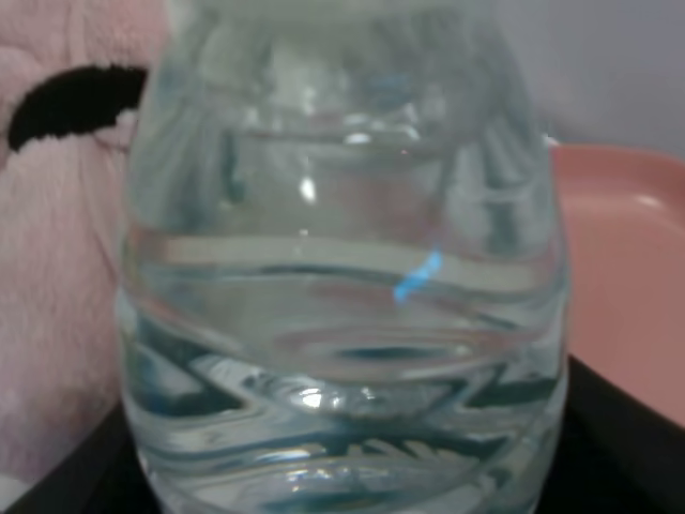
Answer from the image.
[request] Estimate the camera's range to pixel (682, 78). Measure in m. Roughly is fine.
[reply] 0.28 m.
